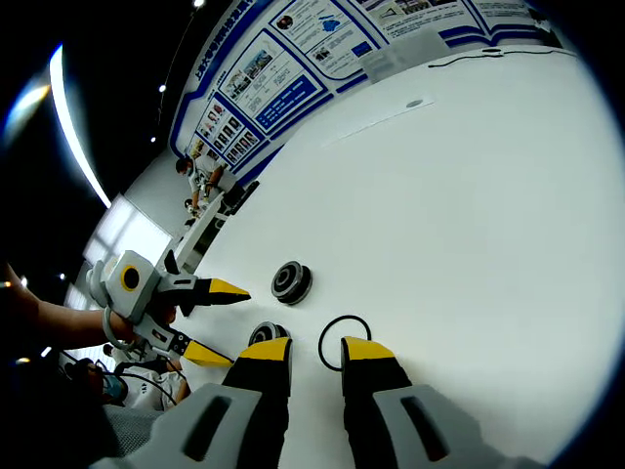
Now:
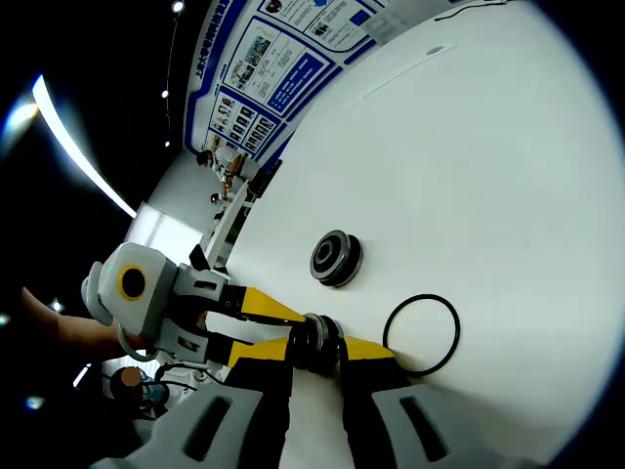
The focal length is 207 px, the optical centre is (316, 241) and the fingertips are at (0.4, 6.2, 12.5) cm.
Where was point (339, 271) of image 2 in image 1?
[292, 292]
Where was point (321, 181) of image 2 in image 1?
[290, 214]
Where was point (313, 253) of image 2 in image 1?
[275, 277]
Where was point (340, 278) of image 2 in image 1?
[292, 298]
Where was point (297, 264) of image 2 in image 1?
[260, 281]
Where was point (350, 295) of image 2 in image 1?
[299, 311]
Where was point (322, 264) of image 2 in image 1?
[280, 286]
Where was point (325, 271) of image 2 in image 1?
[282, 291]
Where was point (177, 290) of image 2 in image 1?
[160, 288]
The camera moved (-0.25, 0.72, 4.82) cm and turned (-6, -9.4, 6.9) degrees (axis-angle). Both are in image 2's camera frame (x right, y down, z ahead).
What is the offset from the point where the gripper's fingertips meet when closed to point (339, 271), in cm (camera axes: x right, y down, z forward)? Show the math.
In image 1: (292, 292)
Lens distortion: small
With the camera's turn undone = (292, 292) rotated by (6, 9.4, -6.9) degrees = (331, 270)
Disparity in x = 331 - 339 = -8 px, too small to triangulate
Depth ≈ 14.0 cm
Right of the camera = (x - centre x) * depth / focal length = (339 - 316) * 14.0 / 207 = 1.6 cm
Down from the camera = (y - centre y) * depth / focal length = (271 - 241) * 14.0 / 207 = 2.0 cm
From the fingertips = (right, down, depth) - fingertips = (1.6, 2.0, 14.0) - (0.4, 6.2, 12.5) = (1.2, -4.2, 1.5) cm
Between the fingers? no
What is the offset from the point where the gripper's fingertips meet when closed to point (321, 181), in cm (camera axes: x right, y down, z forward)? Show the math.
In image 1: (290, 214)
Lens distortion: too large to triangulate
Depth ≈ 28.5 cm
Right of the camera ≈ 0.7 cm
Down from the camera ≈ -8.6 cm
From the fingertips = (right, down, depth) - fingertips = (0.7, -8.6, 28.5) - (0.4, 6.2, 12.5) = (0.3, -14.8, 16.0) cm
Between the fingers? no
